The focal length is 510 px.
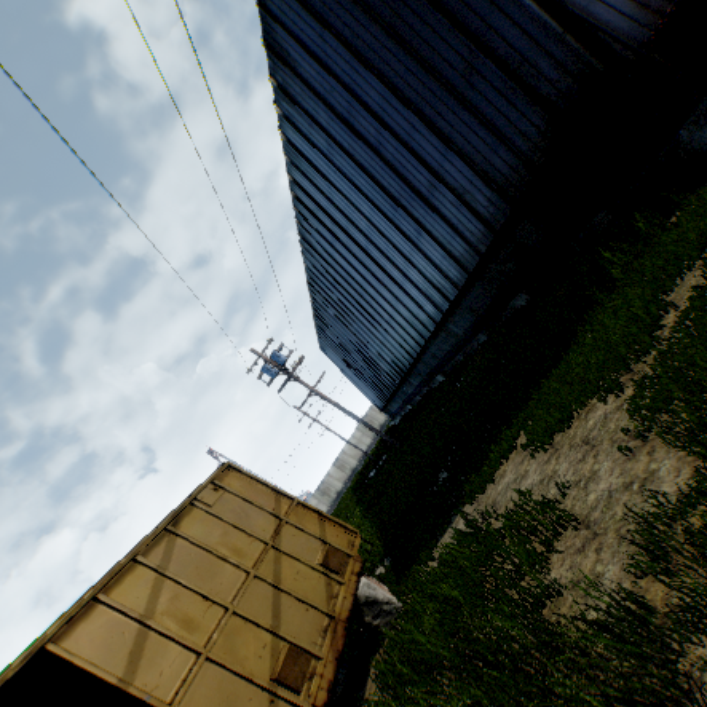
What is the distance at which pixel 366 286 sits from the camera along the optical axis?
87.9ft

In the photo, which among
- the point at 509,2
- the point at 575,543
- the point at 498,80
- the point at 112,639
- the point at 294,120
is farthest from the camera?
the point at 294,120

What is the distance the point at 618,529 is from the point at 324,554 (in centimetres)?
614

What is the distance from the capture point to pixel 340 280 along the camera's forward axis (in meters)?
29.8

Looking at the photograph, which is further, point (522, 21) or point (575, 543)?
point (522, 21)

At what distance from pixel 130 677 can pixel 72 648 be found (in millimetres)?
730

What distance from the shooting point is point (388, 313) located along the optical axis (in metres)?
27.0

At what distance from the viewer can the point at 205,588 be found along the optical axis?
736 centimetres

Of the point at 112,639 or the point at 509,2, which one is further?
the point at 509,2

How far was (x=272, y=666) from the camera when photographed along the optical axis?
662 cm

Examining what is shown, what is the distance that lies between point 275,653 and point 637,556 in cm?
536

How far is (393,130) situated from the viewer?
1452cm

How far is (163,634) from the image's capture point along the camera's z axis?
635cm

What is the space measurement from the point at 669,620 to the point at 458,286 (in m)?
15.8

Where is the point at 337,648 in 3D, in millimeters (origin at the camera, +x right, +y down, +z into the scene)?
(-232, 4423, 7349)

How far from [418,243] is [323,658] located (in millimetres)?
14175

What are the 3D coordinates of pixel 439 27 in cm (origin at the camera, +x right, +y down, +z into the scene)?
(174, -645, 1061)

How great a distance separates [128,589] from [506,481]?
5.61m

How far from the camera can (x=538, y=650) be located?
3822mm

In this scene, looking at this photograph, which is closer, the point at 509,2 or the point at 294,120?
the point at 509,2

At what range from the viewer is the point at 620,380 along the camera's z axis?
6.07 meters

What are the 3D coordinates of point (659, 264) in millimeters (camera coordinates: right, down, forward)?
(4131, -1179, 6817)

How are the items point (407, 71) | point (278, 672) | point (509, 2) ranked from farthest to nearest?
point (407, 71) > point (509, 2) > point (278, 672)
